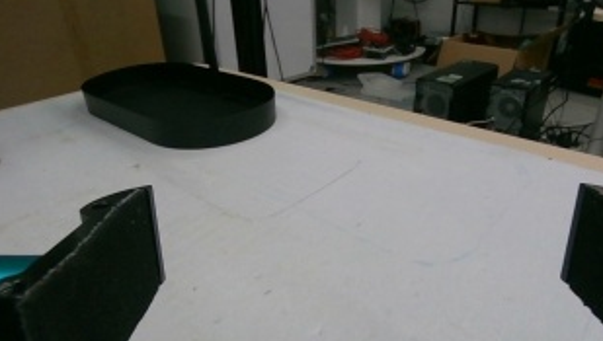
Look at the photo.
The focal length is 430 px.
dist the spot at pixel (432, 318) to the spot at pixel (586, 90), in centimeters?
Looks like 268.9 centimeters.
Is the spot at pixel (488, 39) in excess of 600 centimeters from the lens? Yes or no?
no
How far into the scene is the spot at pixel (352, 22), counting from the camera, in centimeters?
I'd estimate 296.4 centimeters.
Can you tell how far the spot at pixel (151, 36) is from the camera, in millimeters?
Approximately 2078 millimeters.
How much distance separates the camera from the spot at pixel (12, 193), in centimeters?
It's about 37.2 centimeters away.
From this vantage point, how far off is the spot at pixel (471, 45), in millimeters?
2410 millimeters.
